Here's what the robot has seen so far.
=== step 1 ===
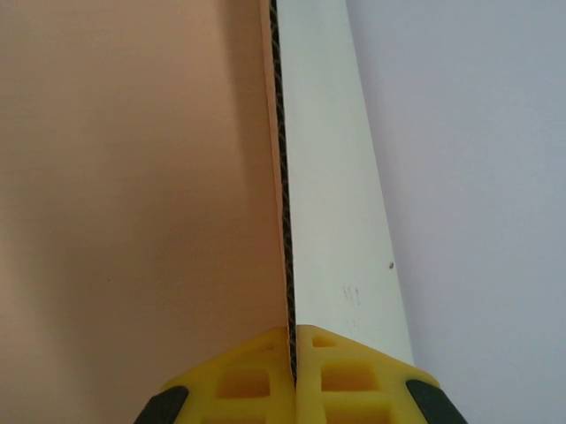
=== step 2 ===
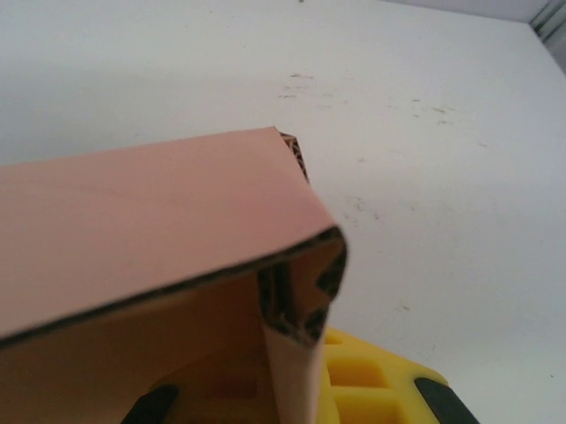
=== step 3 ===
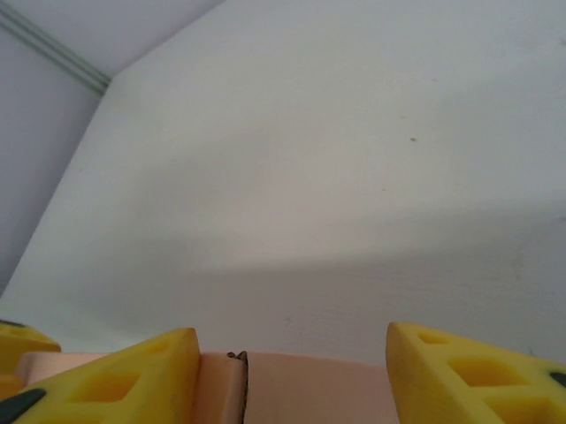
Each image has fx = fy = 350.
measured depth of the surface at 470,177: 174 millimeters
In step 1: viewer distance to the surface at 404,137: 412 millimeters
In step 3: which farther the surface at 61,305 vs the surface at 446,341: the surface at 61,305
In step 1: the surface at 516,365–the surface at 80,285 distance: 487 millimeters
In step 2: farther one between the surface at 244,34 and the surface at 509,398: the surface at 244,34
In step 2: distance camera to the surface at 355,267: 236 millimeters
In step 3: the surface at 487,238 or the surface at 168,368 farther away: the surface at 487,238
